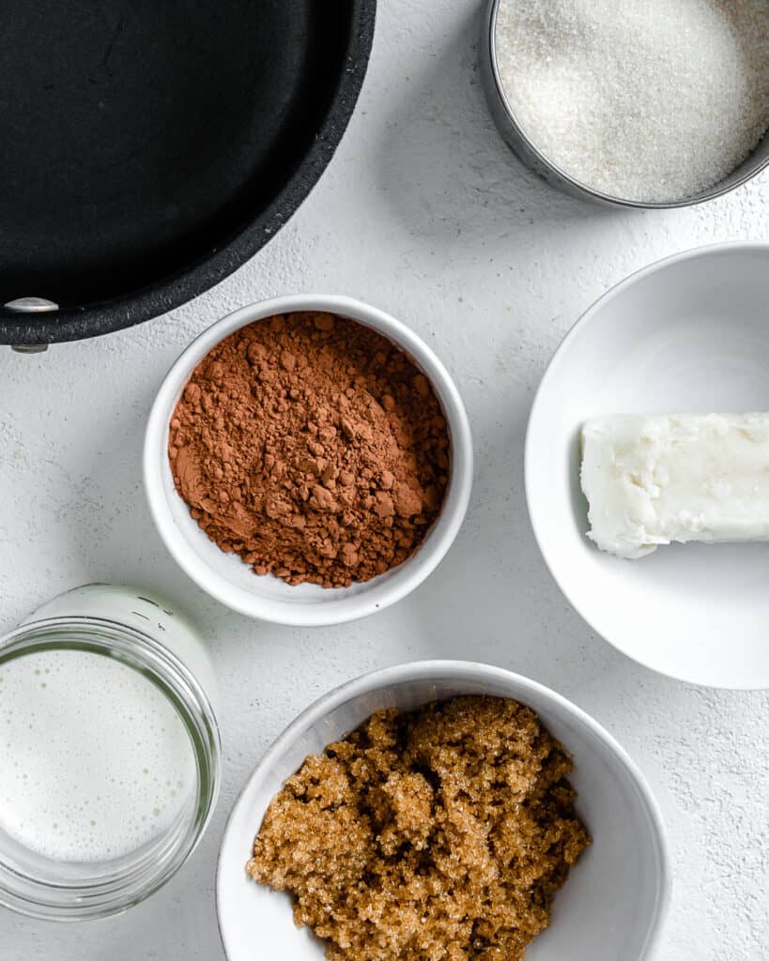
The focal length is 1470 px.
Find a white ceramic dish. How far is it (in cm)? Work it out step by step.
Location: (271, 588)
Edge pixels: (202, 588), (430, 349)
Size in the image = √((430 - 202)² + (588 - 349)²) = 330 px
Actual size ≈ 9.5 cm
Distance = focal length × actual size / size in the image = 1470 × 9.5 / 330 = 42.3 cm
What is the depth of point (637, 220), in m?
0.449
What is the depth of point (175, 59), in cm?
41.0
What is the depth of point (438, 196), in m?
0.447
